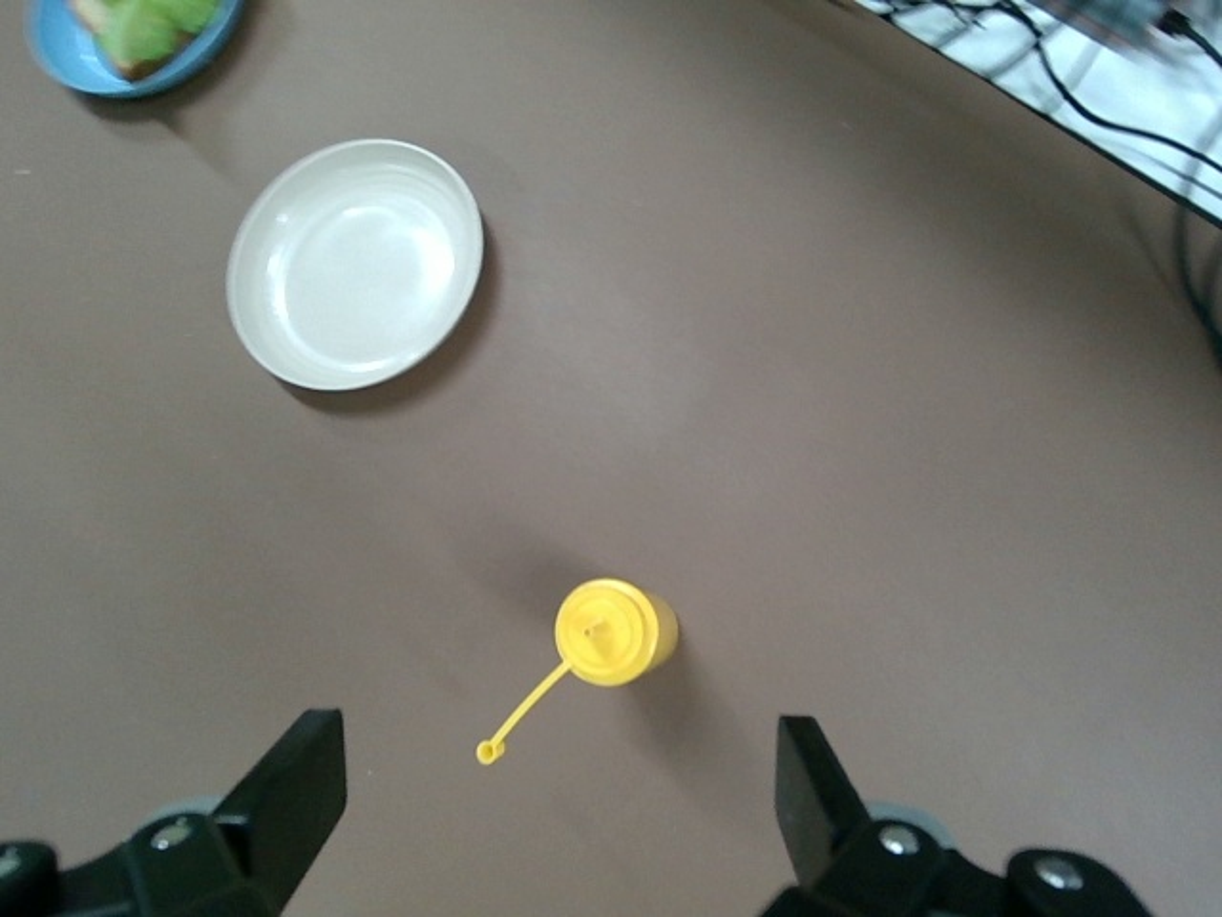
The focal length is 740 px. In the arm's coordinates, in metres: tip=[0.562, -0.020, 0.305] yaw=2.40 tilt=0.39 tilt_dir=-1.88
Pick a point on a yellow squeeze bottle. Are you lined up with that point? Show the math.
Yellow squeeze bottle: pixel (617, 631)
Going straight down, the gripper lands at: (681, 671)
Error right in the image ≈ -0.015 m
Error up in the image ≈ 0.023 m
Image right, in the arm's axes = (cos(yaw), sin(yaw)) = (cos(2.40), sin(2.40)) = (-0.737, 0.675)
Image up, in the arm's axes = (-sin(yaw), cos(yaw)) = (-0.675, -0.737)
Move = error right · image right + error up · image up = -0.015 · (-0.737, 0.675) + 0.023 · (-0.675, -0.737) = (-0.004, -0.027) m
Target = tip + move = (0.562, -0.020) + (-0.004, -0.027) = (0.558, -0.047) m
Distance to move = √((-0.004)² + (-0.027)²) = 0.027 m
Lined up (within 0.02 m)? 0.027 ≥ 0.02, so no
